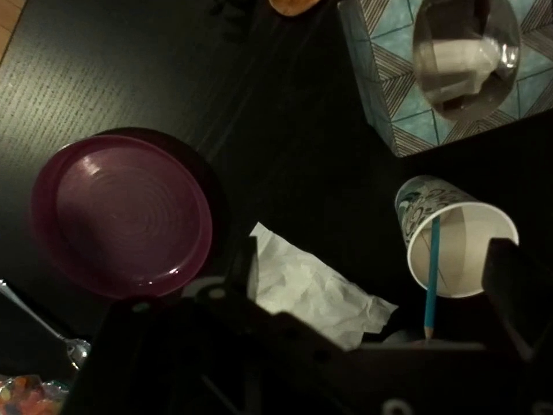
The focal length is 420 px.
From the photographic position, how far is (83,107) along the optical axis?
420 millimetres

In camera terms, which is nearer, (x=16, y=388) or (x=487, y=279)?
(x=487, y=279)

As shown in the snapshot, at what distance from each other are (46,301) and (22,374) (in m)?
0.12

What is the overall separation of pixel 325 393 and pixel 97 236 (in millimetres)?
446

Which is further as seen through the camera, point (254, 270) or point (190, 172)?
point (190, 172)

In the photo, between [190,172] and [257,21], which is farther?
[190,172]

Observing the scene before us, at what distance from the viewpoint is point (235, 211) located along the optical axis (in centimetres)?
45.6

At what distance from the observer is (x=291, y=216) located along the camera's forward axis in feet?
1.50

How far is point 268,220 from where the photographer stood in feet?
1.50

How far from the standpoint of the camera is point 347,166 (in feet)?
1.42

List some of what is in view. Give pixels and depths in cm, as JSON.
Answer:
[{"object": "patterned white paper cup", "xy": [422, 202], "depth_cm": 36.4}, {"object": "blue pencil", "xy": [432, 271], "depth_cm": 35.1}]

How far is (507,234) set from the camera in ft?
1.10

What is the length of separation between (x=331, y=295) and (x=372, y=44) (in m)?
0.29

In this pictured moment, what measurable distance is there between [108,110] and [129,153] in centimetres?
4.5

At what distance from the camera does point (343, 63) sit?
39.4cm

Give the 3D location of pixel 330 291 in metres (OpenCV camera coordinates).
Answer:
(0.061, 0.094, 0.473)

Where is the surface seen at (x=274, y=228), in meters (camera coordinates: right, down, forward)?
(-0.002, 0.023, 0.462)

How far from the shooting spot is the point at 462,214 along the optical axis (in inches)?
15.97
